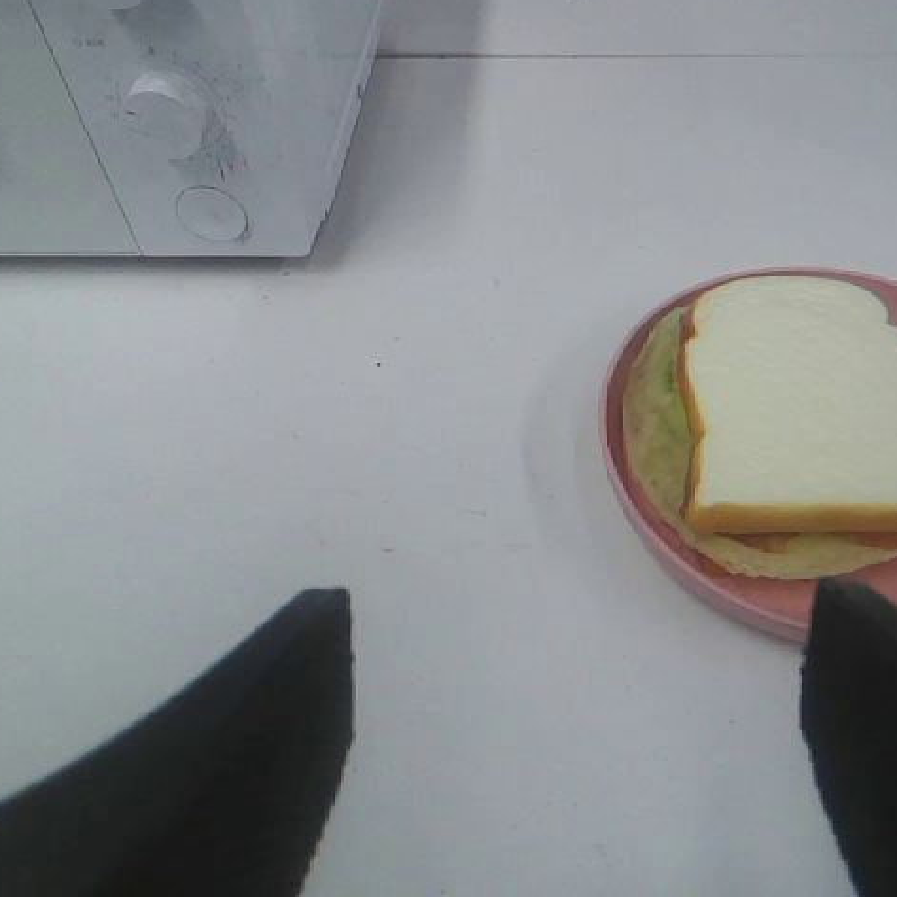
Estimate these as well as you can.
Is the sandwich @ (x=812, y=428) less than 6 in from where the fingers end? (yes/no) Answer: No.
